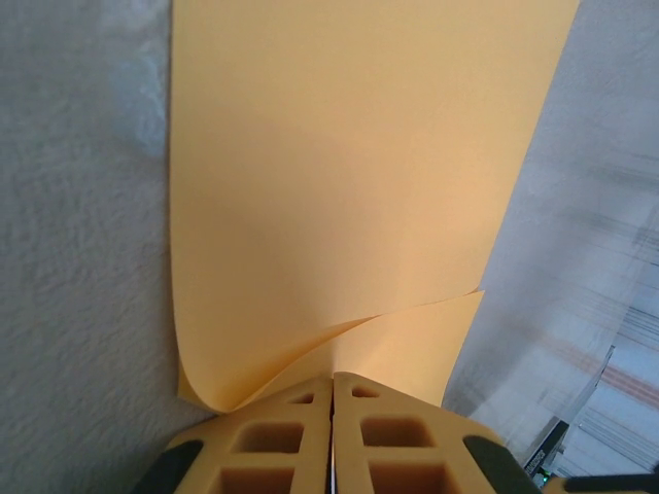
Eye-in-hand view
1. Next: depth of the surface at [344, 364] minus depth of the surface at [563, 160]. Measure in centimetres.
-5.2 centimeters
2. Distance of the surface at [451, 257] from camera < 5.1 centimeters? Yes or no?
no
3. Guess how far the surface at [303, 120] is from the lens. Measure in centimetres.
6.0 centimeters
